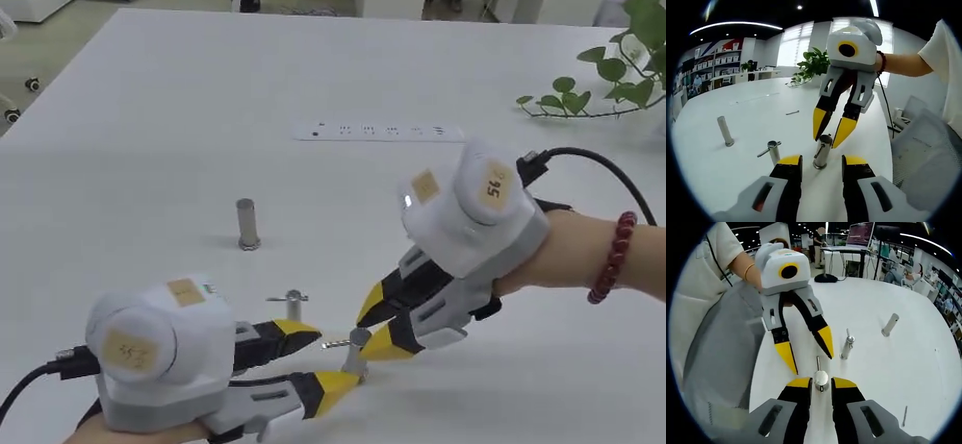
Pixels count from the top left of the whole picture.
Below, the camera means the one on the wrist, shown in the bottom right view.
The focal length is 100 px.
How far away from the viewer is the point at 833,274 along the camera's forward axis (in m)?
1.695

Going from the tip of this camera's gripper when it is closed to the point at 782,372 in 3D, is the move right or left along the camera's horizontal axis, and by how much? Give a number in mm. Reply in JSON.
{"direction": "left", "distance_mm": 79}

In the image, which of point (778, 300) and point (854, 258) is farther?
point (854, 258)

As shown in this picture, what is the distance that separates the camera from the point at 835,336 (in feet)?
0.736

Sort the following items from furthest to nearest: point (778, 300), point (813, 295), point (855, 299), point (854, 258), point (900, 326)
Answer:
1. point (854, 258)
2. point (855, 299)
3. point (900, 326)
4. point (813, 295)
5. point (778, 300)

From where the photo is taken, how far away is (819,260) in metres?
2.767

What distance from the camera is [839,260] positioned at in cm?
142.7

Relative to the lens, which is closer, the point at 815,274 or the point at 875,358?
the point at 875,358

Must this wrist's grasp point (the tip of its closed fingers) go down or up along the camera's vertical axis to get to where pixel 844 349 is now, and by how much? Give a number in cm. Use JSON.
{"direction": "up", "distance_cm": 3.6}

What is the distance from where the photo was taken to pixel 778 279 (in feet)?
0.359

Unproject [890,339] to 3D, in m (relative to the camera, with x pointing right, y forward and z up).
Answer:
(0.186, 0.208, -0.011)

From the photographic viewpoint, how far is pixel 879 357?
0.601ft

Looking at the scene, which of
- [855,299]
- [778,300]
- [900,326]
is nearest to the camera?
[778,300]

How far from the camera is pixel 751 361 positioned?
0.223 metres

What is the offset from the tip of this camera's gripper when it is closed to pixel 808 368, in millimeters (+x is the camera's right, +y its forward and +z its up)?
(-24, 57, -3)

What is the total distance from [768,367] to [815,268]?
11.977 feet

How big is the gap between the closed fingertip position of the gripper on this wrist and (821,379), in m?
0.019

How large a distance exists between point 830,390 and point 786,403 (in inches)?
4.60

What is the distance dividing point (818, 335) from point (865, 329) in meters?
0.150

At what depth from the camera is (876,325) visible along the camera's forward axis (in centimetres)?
23.7

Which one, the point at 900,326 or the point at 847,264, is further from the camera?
the point at 847,264

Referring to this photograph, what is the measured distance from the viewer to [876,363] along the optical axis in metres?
0.176

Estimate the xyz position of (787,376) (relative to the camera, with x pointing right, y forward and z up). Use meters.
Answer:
(-0.060, 0.173, -0.081)

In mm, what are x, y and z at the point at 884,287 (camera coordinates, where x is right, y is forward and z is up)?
(349, 391, 251)

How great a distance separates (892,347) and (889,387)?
100mm

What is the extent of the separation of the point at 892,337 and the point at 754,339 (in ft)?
1.281

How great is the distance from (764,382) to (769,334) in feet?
0.420
